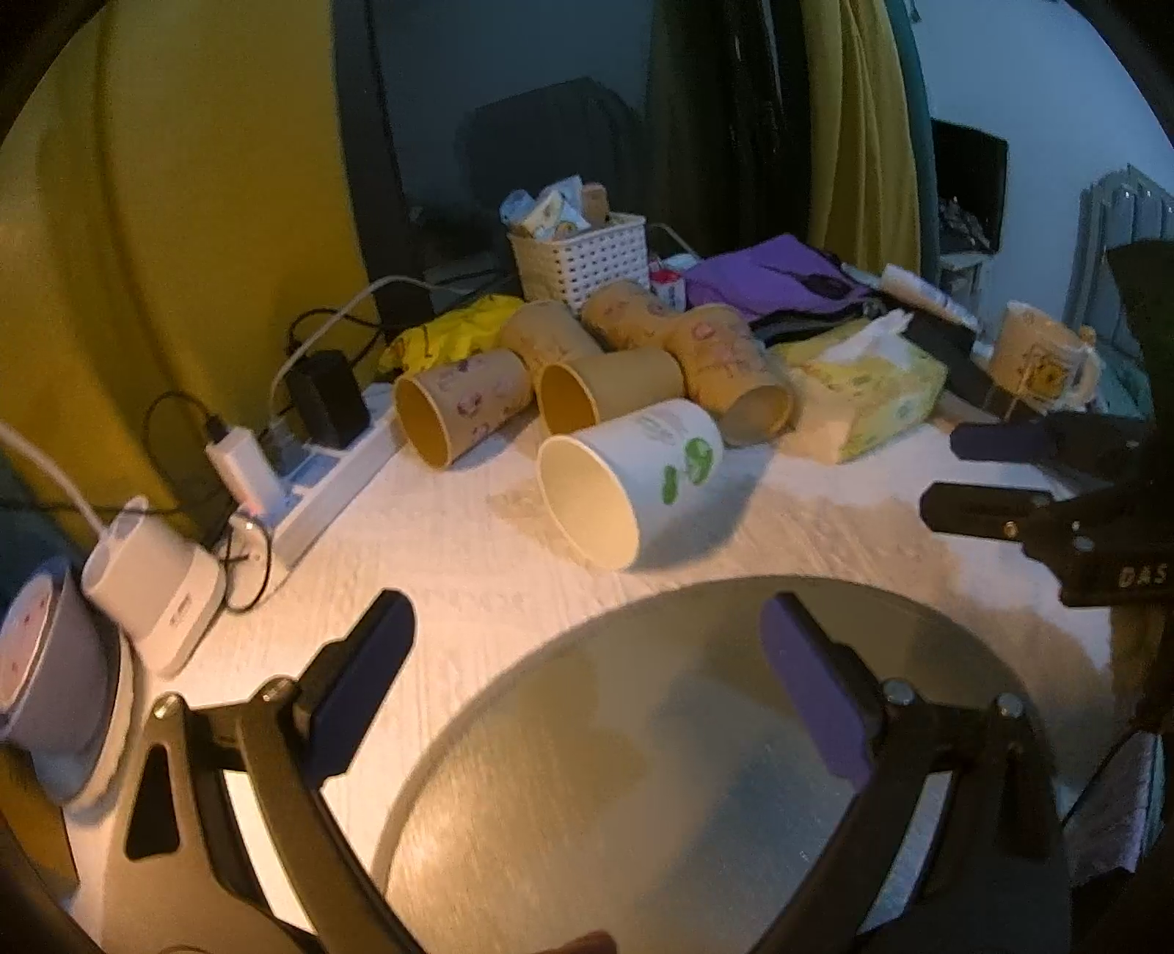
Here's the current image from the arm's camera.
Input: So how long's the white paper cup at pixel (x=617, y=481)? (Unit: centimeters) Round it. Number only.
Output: 10
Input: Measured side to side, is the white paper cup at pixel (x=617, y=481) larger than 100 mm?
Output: no
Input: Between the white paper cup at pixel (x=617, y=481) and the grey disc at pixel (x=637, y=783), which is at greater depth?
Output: white paper cup
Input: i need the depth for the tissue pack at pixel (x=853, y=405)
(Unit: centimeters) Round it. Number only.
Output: 24
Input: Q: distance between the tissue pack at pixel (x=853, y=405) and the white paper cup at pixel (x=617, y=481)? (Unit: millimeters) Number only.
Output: 161
